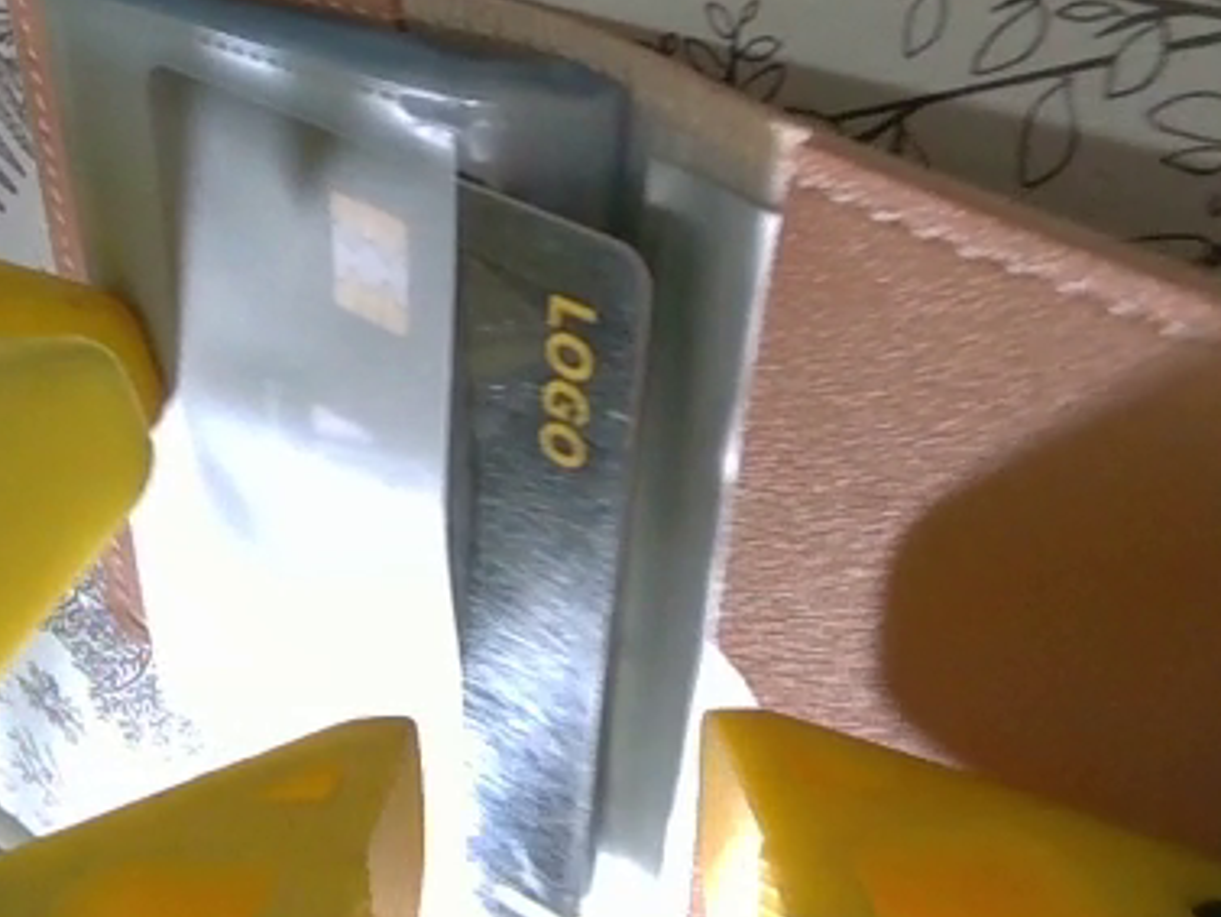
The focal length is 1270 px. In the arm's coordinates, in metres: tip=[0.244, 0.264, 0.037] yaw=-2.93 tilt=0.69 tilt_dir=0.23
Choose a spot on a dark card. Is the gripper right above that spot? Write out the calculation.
Dark card: at (558, 523)
Where the gripper would land: (661, 677)
Gap right in the image ≈ -0.008 m
Gap up in the image ≈ 0.013 m
Image right, in the arm's axes = (cos(yaw), sin(yaw)) = (cos(-2.93), sin(-2.93)) = (-0.978, -0.210)
Image up, in the arm's axes = (-sin(yaw), cos(yaw)) = (0.210, -0.978)
Move = gap right × image right + gap up × image up = -0.008 × (-0.978, -0.210) + 0.013 × (0.210, -0.978) = (0.011, -0.011) m
New position = tip + move = (0.244, 0.264) + (0.011, -0.011) = (0.255, 0.253) m
Length of the move = √(0.011² + (-0.011)²) = 0.016 m
Lined up (within 0.02 m)? 0.016 < 0.02, so yes
